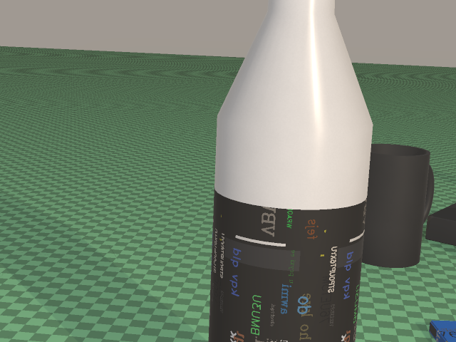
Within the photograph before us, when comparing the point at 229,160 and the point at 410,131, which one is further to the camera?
the point at 410,131

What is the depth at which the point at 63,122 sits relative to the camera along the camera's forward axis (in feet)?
5.230

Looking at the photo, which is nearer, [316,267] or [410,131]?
[316,267]

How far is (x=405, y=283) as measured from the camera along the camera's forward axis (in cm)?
66.9

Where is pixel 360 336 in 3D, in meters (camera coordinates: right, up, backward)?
(0.102, -0.127, -0.551)

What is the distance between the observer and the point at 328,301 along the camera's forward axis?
13.29 inches

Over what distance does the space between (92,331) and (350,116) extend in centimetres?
30.2

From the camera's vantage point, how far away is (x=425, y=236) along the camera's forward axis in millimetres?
825

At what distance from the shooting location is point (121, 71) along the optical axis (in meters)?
3.168

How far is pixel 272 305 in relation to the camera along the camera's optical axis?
334 millimetres

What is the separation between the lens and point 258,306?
0.337 metres

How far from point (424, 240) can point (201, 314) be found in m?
0.336

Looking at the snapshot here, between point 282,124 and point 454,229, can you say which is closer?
point 282,124

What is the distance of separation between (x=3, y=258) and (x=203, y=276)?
19.5 centimetres

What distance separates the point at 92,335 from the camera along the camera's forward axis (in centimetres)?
53.3

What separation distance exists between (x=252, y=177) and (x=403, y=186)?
15.82 inches

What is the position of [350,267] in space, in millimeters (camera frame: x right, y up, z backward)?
(59, -46, -343)
